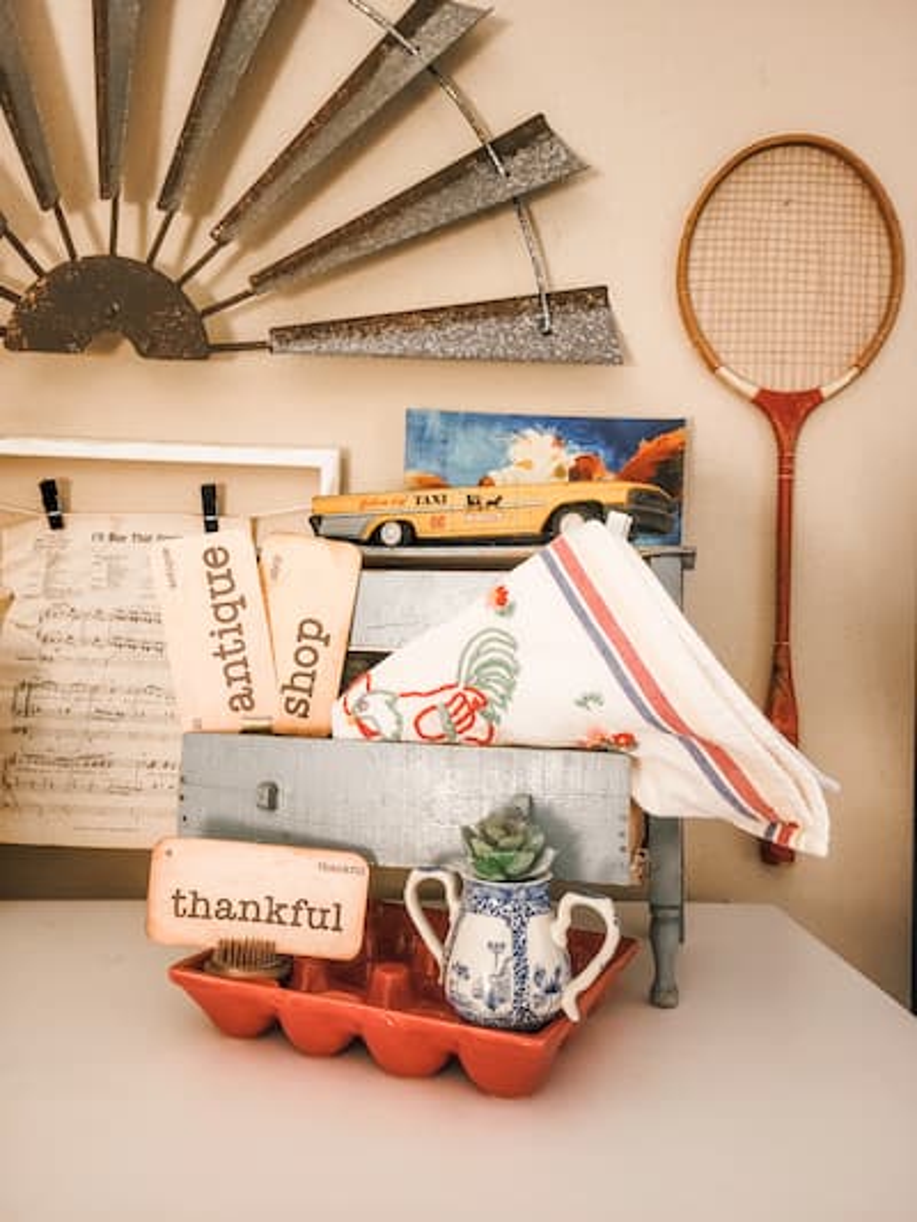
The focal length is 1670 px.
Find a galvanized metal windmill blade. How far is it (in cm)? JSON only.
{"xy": [432, 207], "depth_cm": 146.5}
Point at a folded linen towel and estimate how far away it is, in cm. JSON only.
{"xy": [594, 688], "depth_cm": 113.0}
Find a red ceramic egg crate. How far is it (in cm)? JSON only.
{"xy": [395, 1009], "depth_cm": 110.0}
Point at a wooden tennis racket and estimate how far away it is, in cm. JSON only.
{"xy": [789, 312], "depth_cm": 151.3}
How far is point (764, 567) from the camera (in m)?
1.52
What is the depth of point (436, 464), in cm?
149.1
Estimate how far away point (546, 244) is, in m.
1.50
